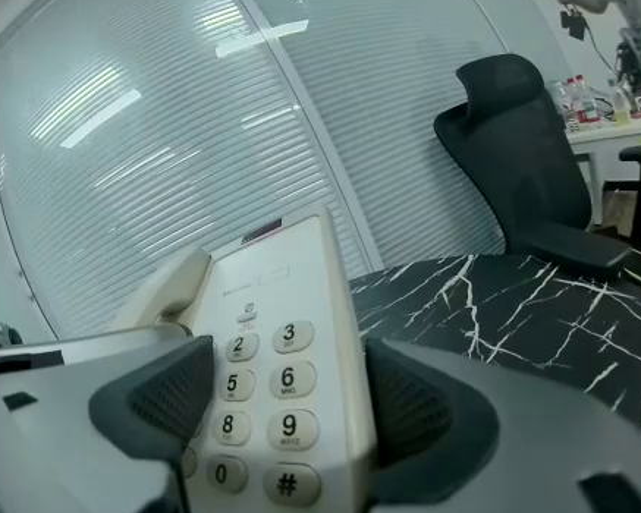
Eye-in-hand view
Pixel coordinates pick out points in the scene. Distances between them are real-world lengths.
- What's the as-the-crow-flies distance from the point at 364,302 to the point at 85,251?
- ~770 mm
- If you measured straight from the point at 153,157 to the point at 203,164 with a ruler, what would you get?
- ~143 mm
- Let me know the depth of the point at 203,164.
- ~482 mm
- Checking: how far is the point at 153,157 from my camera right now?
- ~438 mm
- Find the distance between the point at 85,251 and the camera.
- ~427 mm
